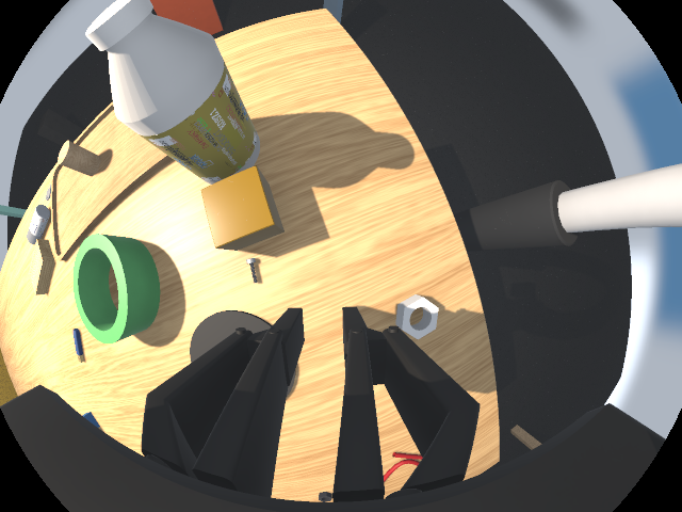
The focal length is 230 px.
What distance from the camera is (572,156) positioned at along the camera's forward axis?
1377 millimetres

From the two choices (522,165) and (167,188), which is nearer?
(167,188)

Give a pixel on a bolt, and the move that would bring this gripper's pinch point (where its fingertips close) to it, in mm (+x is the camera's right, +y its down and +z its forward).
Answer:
[252, 268], offset (-62, -32, 43)

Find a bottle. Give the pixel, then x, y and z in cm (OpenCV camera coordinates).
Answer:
(176,91), at (-7.4, -7.4, 6.7)

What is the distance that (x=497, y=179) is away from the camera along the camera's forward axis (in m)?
1.246

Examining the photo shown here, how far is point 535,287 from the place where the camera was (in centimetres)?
127.2

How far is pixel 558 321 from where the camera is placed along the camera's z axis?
4.293ft

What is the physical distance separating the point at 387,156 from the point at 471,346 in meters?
0.208

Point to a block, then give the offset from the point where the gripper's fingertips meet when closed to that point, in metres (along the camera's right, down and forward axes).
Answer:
(241, 210), offset (-0.055, -0.072, 0.005)

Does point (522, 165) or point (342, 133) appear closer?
point (342, 133)

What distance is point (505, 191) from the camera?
4.107 ft

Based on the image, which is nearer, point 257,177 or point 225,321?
point 257,177

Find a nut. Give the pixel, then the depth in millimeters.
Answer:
(425, 320), 190 millimeters

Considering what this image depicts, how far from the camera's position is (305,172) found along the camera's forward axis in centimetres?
19.0

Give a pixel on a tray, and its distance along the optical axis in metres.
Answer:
(109, 176), 0.165 metres

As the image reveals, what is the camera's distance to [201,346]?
0.176m

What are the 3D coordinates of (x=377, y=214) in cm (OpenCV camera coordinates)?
(3.2, -3.5, 19.6)

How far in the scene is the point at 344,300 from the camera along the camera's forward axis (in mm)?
192

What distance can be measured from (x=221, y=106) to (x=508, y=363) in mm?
1922

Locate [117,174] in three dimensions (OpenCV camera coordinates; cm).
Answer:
(-25.7, -9.4, 16.7)

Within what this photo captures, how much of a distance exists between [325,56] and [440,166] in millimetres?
1212

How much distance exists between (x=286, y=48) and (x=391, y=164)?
19.4cm
